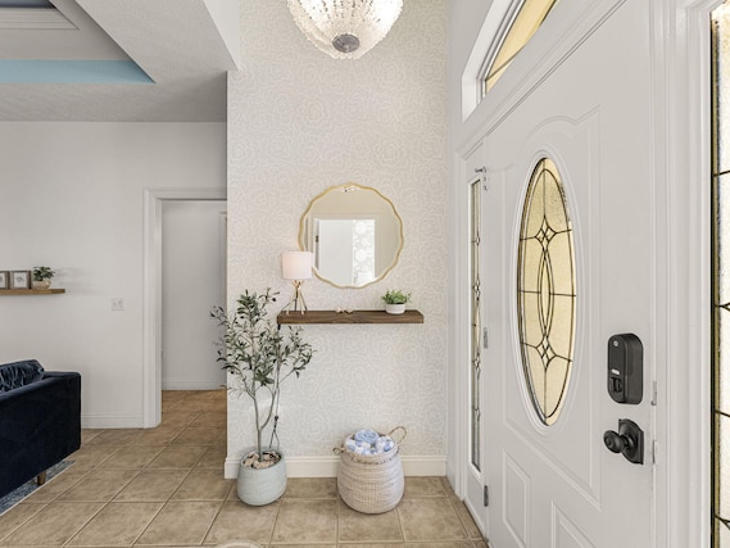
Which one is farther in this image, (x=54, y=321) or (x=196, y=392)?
(x=196, y=392)

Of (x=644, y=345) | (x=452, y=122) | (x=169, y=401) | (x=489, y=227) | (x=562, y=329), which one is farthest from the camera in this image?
(x=169, y=401)

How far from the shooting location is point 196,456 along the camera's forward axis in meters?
2.88

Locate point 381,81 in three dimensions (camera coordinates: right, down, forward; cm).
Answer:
(11, -125, 261)

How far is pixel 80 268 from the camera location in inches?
134

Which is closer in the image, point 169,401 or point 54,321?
point 54,321

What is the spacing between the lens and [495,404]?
1856mm

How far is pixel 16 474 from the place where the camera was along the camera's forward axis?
2096 mm

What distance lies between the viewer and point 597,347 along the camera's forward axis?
1.15 meters

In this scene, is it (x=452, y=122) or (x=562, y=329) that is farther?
(x=452, y=122)

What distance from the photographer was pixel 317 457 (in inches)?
102

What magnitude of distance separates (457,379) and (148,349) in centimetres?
266

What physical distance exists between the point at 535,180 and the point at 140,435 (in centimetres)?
349

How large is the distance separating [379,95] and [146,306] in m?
2.60

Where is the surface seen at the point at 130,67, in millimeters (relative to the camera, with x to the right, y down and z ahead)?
(-1675, -1472, 2797)

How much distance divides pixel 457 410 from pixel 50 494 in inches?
97.8

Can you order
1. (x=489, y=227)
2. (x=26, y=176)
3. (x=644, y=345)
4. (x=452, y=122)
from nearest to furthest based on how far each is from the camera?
(x=644, y=345) → (x=489, y=227) → (x=452, y=122) → (x=26, y=176)

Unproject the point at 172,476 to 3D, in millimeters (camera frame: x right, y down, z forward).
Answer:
(-1255, 1319, 2566)

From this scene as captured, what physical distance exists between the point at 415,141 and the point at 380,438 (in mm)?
1890

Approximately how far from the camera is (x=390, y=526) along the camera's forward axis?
2094 millimetres

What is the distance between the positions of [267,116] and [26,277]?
2.62m

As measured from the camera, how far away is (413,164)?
2635 mm

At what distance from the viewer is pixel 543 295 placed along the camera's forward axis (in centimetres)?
146
